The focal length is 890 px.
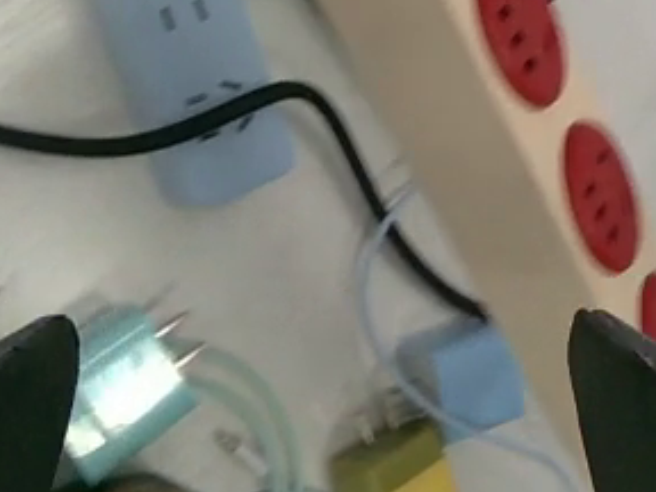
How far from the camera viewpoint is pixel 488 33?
0.18 metres

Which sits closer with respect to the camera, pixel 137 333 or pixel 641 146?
pixel 137 333

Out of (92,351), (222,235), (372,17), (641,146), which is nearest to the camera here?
(372,17)

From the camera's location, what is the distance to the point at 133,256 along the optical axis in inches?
12.59

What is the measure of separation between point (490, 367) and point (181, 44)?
0.18 meters

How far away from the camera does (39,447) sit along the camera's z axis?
5.24 inches

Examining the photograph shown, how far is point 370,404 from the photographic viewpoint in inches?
14.56

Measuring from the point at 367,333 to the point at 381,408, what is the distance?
0.105ft

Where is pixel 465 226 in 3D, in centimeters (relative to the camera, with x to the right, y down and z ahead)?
(3.2, -0.5, 20.3)

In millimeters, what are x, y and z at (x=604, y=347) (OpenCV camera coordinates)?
(40, 15, 129)

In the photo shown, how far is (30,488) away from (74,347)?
28mm

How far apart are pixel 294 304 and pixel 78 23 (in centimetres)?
13.2

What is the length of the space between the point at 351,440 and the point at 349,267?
0.229 ft

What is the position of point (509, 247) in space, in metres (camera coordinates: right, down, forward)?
(0.041, 0.000, 0.201)

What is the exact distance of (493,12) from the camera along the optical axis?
18.3 cm

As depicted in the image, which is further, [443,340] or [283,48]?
[443,340]

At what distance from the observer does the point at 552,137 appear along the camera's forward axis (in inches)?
7.61

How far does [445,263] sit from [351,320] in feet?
0.17

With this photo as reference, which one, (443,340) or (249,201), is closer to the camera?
(249,201)

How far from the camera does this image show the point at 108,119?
31.5 cm

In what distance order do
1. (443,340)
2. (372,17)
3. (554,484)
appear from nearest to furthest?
(372,17) < (443,340) < (554,484)

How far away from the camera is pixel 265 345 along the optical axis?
13.64 inches

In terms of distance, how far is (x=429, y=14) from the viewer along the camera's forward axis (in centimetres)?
17.7
